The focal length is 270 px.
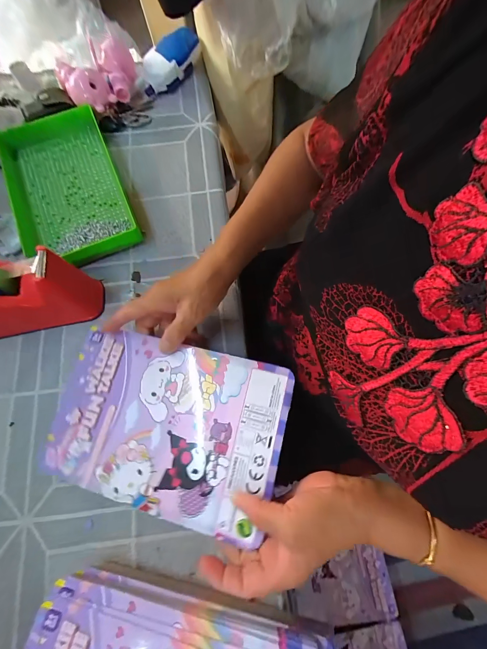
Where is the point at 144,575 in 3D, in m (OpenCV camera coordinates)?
(-0.101, 0.259, 0.282)

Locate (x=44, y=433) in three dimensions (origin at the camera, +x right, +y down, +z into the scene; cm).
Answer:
(-23.7, 13.0, 32.6)

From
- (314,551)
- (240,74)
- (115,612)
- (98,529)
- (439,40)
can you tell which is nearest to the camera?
(439,40)

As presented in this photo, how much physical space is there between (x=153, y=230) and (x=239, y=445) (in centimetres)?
31.8

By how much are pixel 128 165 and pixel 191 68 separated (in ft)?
0.724

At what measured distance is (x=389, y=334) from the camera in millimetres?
191

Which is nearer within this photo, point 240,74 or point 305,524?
point 305,524

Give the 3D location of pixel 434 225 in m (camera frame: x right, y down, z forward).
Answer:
(0.111, -0.058, 0.159)

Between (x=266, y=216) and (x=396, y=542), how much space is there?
0.345 metres

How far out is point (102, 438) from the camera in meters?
0.297

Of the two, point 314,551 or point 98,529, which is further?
point 98,529

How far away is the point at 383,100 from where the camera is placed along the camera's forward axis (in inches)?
6.78

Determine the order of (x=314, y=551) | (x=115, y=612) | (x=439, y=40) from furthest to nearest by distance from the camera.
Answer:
(x=115, y=612) > (x=314, y=551) > (x=439, y=40)

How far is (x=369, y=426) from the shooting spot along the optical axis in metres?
0.219

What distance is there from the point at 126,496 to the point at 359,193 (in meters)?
0.347

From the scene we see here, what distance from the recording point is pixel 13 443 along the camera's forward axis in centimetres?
32.4

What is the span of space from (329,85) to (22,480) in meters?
0.839

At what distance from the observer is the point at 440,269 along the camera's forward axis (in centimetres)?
15.7

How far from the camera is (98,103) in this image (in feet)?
1.441

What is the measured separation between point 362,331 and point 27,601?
1.364ft

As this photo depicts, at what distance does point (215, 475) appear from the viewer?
0.270 metres

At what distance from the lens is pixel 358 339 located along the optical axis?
211 millimetres

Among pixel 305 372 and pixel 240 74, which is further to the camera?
pixel 240 74
